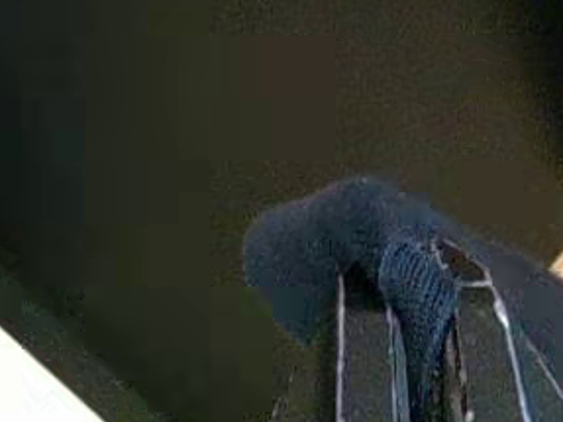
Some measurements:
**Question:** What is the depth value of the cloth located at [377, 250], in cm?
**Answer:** Roughly 9.9 centimetres

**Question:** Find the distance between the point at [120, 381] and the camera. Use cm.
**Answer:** Roughly 72.9 centimetres

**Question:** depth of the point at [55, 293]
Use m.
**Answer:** Roughly 0.654 metres

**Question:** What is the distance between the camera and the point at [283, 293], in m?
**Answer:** Roughly 0.115 metres

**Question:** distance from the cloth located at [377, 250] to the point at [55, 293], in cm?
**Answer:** Roughly 59.0 centimetres

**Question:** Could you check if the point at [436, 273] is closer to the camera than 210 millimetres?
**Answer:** Yes

